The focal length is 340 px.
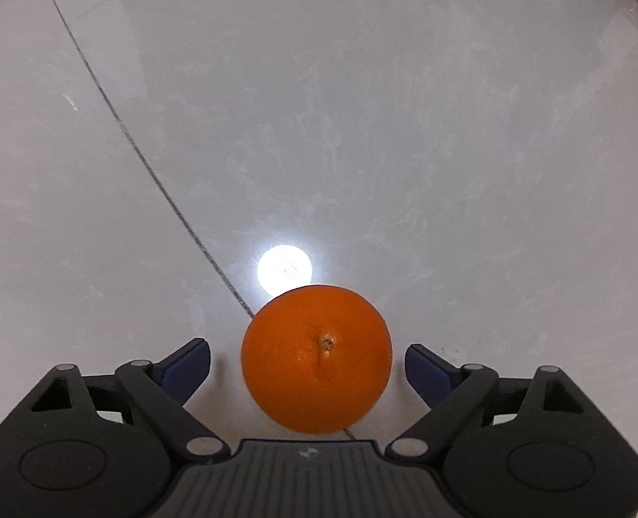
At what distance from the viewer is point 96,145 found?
17.5 cm

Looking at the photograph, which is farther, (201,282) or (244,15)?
(244,15)

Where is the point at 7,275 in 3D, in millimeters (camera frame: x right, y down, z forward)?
(-189, 7, 153)

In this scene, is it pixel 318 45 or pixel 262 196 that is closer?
pixel 262 196

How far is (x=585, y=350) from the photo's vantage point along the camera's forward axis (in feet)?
0.509

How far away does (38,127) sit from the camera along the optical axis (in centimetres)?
17.9

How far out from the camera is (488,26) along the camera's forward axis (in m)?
0.212

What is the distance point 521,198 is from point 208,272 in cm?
17.0

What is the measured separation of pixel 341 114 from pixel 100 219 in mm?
142

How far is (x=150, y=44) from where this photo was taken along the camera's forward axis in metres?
0.197

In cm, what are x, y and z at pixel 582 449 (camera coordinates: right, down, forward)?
(5.2, 3.6, 4.8)

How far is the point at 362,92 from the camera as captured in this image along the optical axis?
0.615 feet

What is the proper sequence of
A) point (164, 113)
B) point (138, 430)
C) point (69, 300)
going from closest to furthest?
point (138, 430)
point (69, 300)
point (164, 113)

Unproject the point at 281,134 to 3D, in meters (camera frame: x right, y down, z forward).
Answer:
(-0.019, -0.065, 0.179)

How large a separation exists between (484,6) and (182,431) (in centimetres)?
34.2

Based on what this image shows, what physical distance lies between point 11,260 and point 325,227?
0.622 ft

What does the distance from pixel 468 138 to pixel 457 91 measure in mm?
36

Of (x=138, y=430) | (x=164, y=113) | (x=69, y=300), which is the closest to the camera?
(x=138, y=430)

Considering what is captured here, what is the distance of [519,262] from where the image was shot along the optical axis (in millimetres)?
166

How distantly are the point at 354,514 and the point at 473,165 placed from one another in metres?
0.182

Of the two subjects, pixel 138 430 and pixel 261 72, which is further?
pixel 261 72

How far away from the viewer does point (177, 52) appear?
194mm

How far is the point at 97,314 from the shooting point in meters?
0.153
